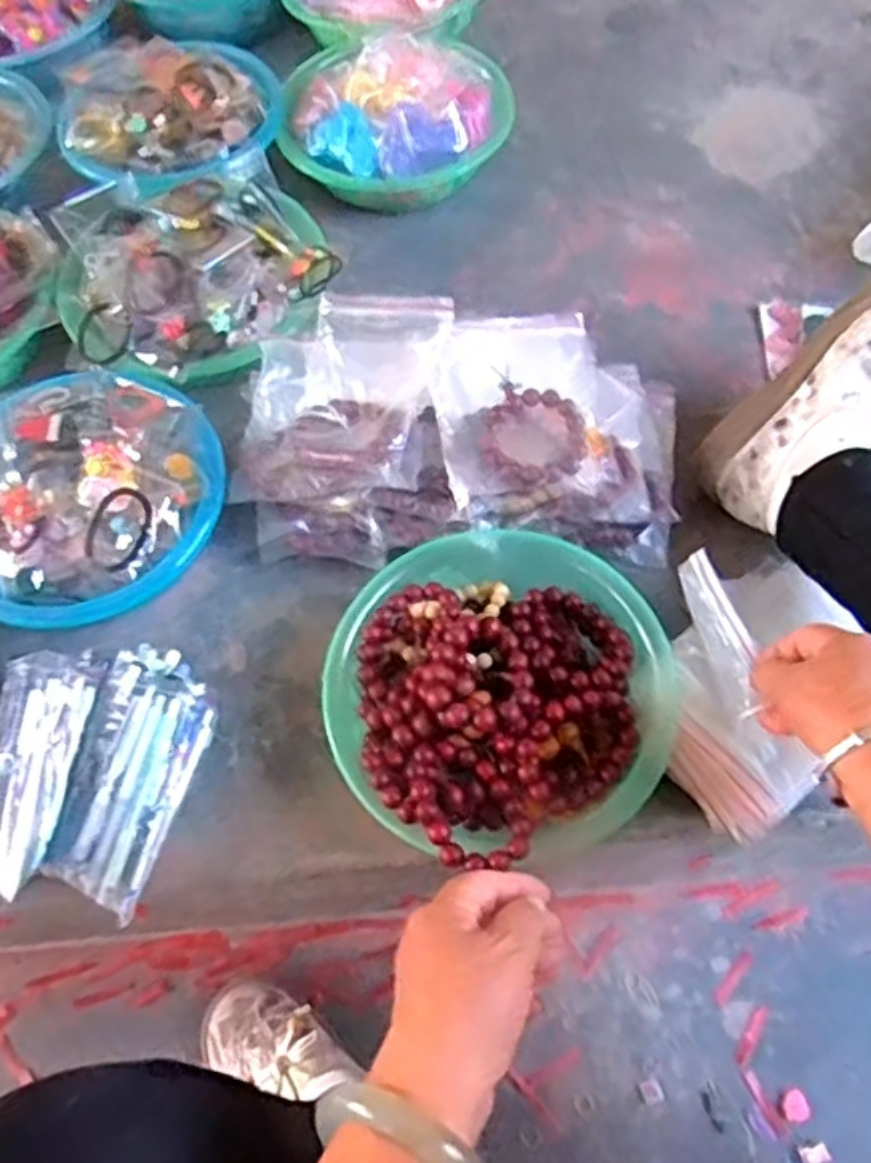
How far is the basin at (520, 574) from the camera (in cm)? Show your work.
Endpoints: (320, 698), (681, 698)
True span ≈ 25.6 cm
Apparent span = 681 - 320 = 361 px
Focal length ≈ 900 px
Depth = focal length × true span / apparent span = 900 × 25.6 / 361 = 63.8 cm
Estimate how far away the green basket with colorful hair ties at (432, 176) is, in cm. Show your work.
Endpoints: (281, 125), (513, 125)
True span ≈ 23.9 cm
Apparent span = 513 - 281 = 232 px
Depth = focal length × true span / apparent span = 900 × 23.9 / 232 = 92.7 cm
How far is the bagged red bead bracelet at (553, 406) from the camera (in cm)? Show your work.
Endpoints: (434, 410), (641, 410)
True span ≈ 16.4 cm
Apparent span = 641 - 434 = 207 px
Depth = focal length × true span / apparent span = 900 × 16.4 / 207 = 71.3 cm
